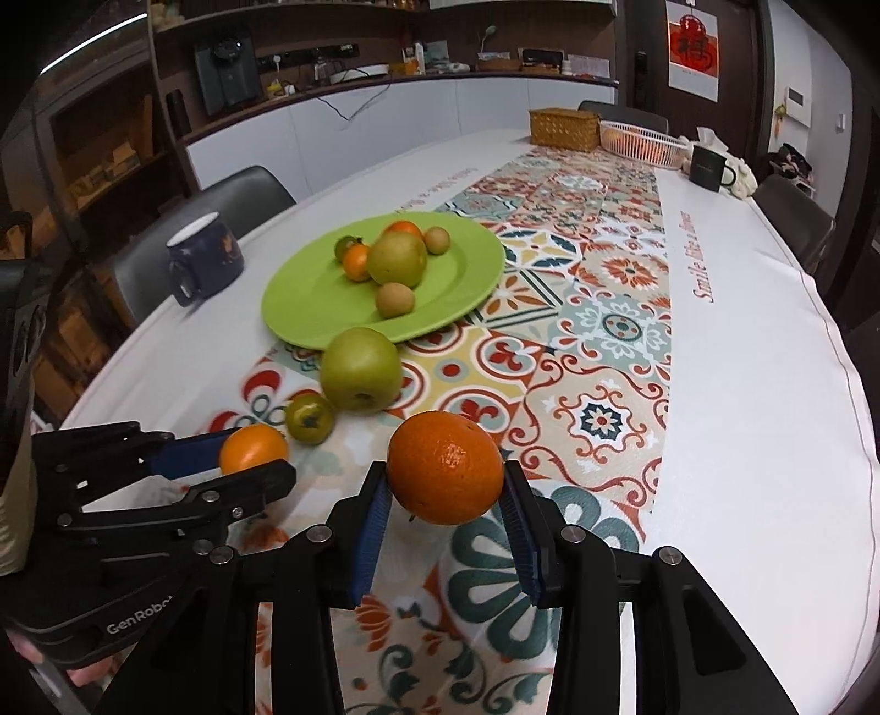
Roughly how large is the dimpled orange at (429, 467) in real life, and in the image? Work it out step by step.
True size ≈ 3.7 cm
Endpoints: (387, 465), (504, 471)
Size in the image = √((504 − 387)² + (471 − 465)²) = 117 px
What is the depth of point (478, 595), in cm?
12.9
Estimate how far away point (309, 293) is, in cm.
28.4
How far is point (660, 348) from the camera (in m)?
0.212
